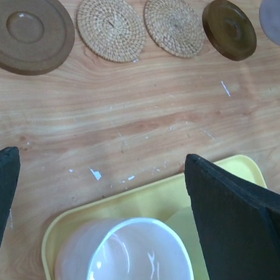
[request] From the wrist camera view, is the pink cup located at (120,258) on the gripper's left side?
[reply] No
